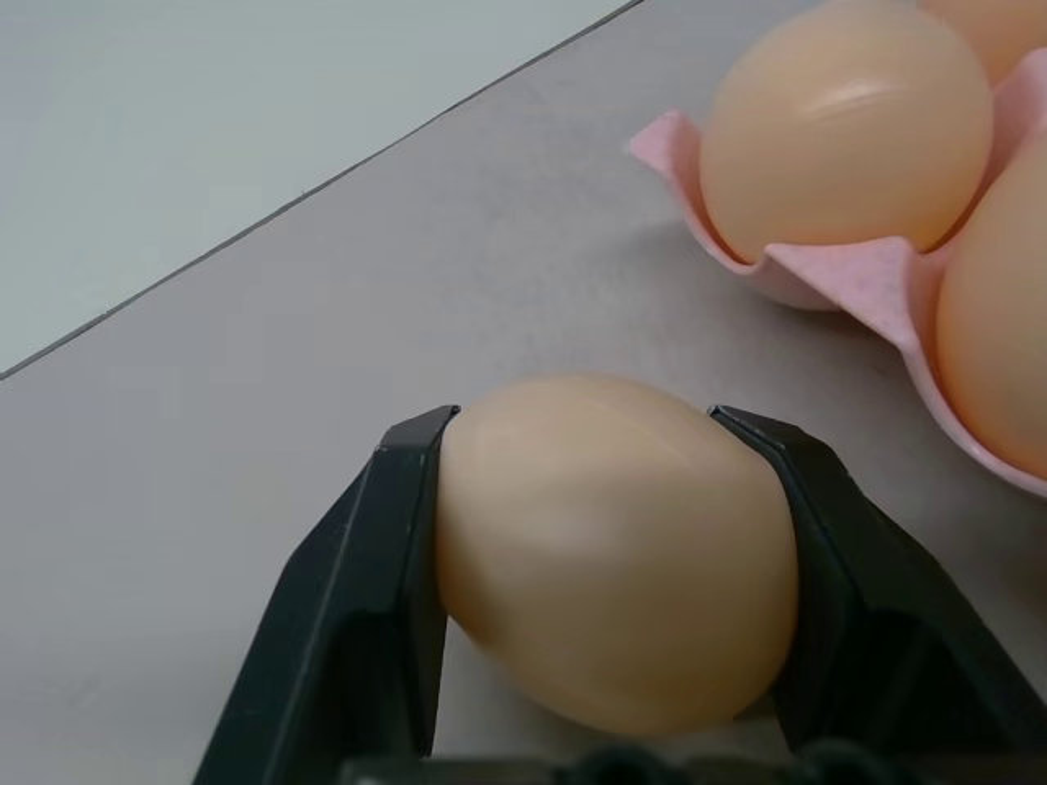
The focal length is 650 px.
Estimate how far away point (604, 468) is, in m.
0.070
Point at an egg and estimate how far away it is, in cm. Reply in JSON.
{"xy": [615, 548], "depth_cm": 6.5}
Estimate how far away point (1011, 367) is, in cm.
6.8
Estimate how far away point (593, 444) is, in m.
0.072
